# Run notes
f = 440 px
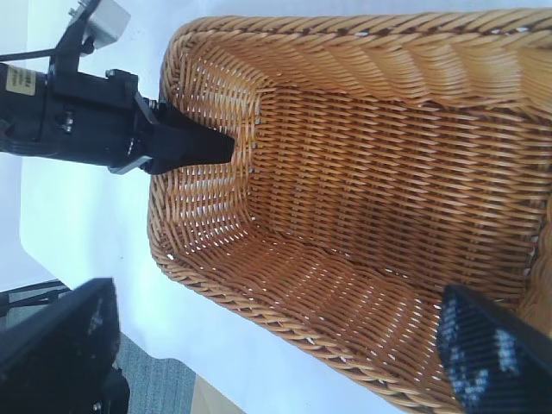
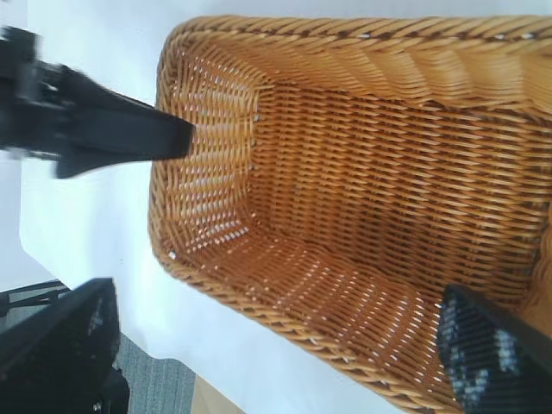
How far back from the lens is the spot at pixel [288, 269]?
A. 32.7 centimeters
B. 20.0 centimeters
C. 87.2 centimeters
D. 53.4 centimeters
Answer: A
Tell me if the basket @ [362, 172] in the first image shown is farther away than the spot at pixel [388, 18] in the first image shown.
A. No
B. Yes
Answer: B
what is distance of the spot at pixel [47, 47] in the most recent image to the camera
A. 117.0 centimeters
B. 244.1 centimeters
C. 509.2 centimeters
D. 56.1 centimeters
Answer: D
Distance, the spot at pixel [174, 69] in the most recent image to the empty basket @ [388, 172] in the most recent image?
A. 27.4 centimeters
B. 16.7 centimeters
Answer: B
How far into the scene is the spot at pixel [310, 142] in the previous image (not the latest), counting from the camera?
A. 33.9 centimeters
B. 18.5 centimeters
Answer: A
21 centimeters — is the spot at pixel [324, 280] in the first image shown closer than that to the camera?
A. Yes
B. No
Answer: B
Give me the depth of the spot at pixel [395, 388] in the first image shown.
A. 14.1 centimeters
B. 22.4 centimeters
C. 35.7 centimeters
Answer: B
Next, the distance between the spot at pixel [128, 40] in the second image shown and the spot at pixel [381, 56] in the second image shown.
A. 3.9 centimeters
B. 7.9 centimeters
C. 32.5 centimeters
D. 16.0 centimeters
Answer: C
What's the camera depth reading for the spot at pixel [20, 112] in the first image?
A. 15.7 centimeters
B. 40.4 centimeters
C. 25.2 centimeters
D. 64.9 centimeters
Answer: C
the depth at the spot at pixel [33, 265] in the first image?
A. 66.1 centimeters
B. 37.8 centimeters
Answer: A
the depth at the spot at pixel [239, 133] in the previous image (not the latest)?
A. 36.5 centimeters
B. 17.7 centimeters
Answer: A
